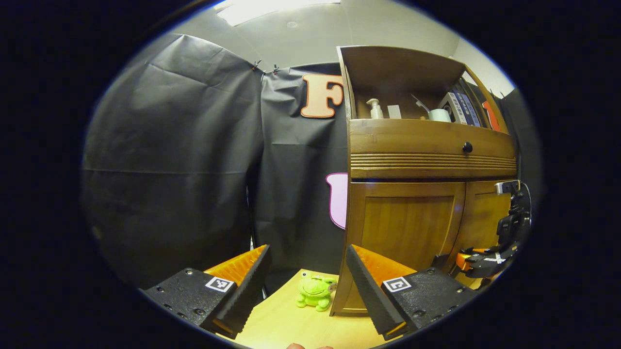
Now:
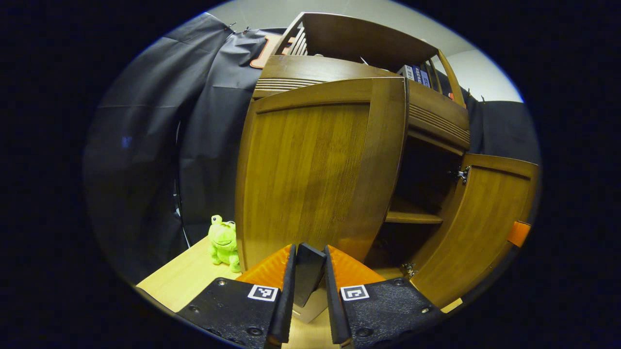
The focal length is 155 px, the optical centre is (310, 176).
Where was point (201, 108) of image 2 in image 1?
[266, 170]
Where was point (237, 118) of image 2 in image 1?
[308, 177]
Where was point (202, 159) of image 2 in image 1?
[280, 220]
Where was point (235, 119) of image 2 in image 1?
[306, 178]
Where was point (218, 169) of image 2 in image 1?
[297, 227]
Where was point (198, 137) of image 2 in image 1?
[272, 200]
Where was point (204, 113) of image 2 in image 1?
[271, 175]
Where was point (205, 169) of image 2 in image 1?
[284, 229]
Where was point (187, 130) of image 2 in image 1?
[257, 194]
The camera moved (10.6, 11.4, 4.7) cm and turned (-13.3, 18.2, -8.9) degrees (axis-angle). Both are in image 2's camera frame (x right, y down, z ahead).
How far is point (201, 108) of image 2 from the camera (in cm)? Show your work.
In image 1: (266, 170)
Lens distortion: too large to triangulate
Depth by eye ≈ 46.2 cm
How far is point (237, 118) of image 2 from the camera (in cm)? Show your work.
In image 1: (308, 177)
Lens distortion: too large to triangulate
Depth by eye ≈ 56.1 cm
